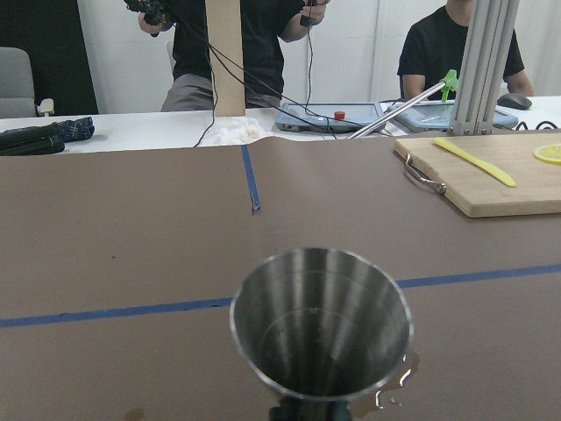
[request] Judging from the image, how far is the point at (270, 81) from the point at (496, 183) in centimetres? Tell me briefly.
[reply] Just about 115.5 centimetres.
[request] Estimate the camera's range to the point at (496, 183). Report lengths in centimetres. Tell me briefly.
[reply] It's 48.7 centimetres away.
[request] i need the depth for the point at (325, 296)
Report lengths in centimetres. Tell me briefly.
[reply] Roughly 15.4 centimetres from the viewpoint.
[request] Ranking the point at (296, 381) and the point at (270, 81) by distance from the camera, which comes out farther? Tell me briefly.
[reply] That's the point at (270, 81).
